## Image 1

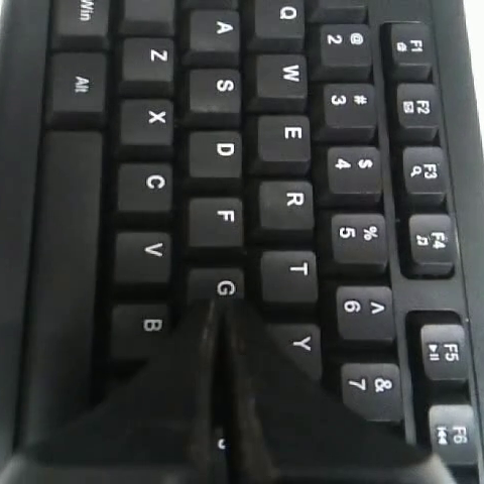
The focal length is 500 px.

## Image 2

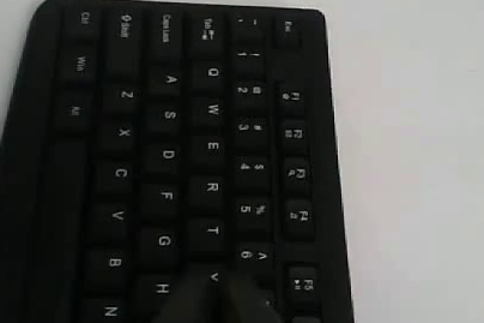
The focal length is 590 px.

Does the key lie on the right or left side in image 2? Left
